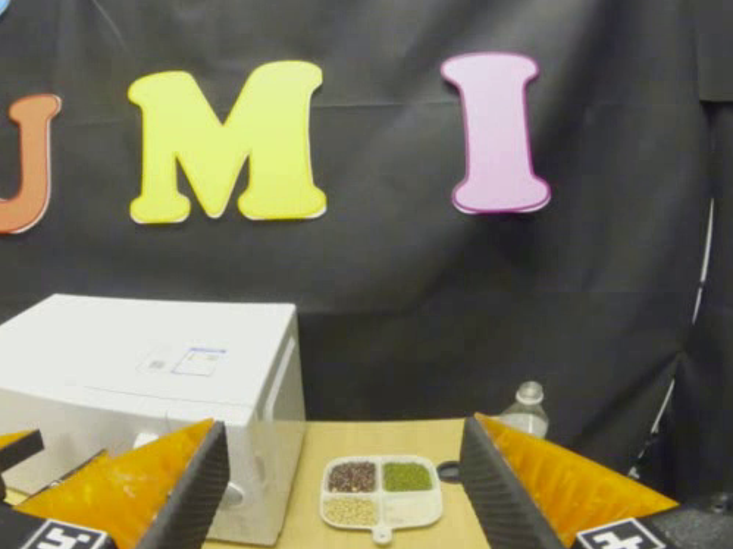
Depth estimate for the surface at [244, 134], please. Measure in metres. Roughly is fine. About 0.74 m.
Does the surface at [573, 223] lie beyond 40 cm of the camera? Yes.
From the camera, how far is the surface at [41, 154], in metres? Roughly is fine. About 0.71 m.
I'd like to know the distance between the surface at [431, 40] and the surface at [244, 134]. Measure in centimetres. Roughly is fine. About 37 cm.
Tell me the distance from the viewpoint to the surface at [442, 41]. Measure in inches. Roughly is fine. About 27 in.
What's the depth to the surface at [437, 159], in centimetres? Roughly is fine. About 75 cm.
